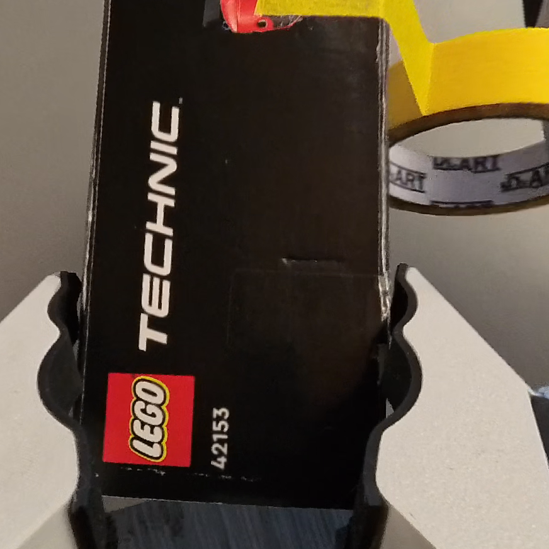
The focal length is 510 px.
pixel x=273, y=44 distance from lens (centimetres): 12.7
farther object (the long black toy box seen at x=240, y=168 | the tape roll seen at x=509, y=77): tape roll
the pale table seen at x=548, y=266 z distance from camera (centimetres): 50.5
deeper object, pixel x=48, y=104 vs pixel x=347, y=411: pixel x=48, y=104
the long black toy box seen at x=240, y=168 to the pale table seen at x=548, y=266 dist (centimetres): 46.7
